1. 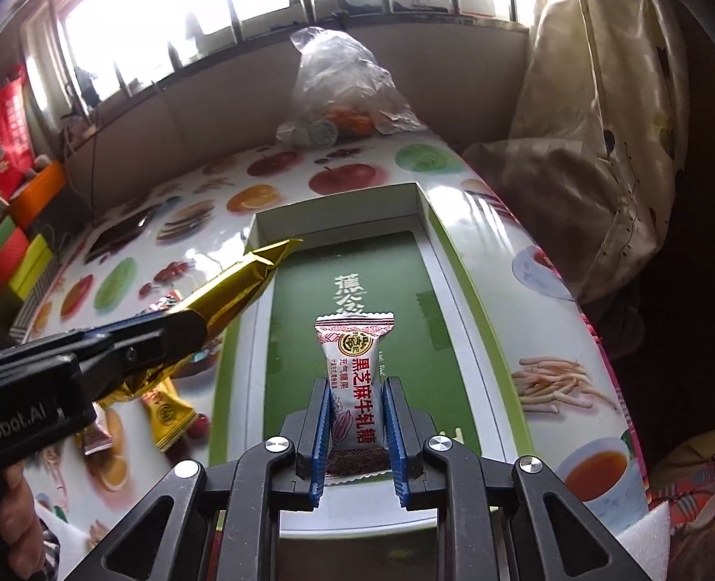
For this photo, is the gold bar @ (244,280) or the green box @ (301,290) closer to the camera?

The gold bar.

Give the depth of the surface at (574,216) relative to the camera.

16.0 inches, roughly.

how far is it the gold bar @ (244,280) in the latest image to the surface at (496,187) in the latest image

20.6 inches or so.

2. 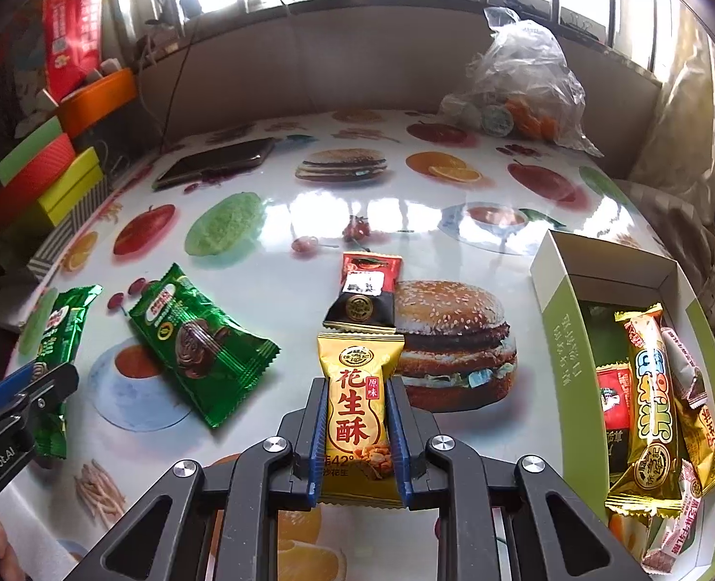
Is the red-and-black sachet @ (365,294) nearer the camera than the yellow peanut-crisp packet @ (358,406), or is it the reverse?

It's the yellow peanut-crisp packet.

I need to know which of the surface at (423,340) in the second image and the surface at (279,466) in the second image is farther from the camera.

I'd go with the surface at (423,340) in the second image.

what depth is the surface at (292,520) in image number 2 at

Somewhere near 3.9 inches.

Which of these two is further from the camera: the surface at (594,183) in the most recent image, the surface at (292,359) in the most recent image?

It's the surface at (594,183) in the most recent image.

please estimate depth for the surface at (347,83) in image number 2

Roughly 16.9 inches.

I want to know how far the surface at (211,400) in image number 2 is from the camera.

That's 5.2 inches.

